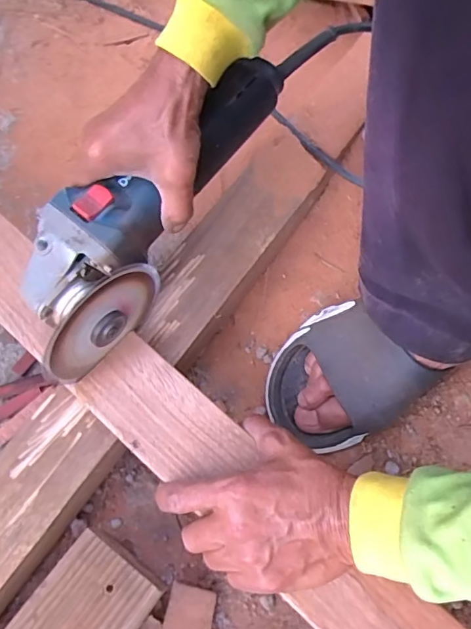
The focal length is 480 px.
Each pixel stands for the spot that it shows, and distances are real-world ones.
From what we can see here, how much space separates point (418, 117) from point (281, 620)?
352 mm

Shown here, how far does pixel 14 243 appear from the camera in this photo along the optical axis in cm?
41.1

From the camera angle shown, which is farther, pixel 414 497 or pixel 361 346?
pixel 361 346

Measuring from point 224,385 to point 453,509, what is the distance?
0.23 meters

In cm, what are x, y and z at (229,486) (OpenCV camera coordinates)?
(-0.4, 10.9, 30.6)

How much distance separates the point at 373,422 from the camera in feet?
1.27

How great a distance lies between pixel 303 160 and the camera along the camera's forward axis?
1.542 ft

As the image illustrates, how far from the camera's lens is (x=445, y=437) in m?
0.42

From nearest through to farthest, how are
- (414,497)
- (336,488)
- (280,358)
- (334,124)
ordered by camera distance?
(414,497) < (336,488) < (280,358) < (334,124)

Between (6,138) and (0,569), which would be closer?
(0,569)

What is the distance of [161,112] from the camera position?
318 millimetres

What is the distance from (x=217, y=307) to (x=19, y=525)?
8.52 inches

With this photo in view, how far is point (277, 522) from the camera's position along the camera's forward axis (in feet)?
0.99

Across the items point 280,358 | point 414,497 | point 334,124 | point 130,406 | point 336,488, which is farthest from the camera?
point 334,124

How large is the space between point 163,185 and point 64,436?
199mm

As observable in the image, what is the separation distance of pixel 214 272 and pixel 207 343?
0.238 ft

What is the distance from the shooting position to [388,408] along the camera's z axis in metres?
0.38

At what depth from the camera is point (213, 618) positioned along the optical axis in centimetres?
35.8

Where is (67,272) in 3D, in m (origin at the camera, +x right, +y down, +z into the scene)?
(-0.115, -0.029, 0.332)

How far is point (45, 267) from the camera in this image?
1.093 ft

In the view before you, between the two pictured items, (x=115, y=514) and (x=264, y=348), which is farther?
(x=264, y=348)

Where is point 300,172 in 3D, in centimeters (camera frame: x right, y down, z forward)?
(6.2, -13.6, 46.5)

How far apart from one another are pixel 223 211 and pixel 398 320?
0.19 m
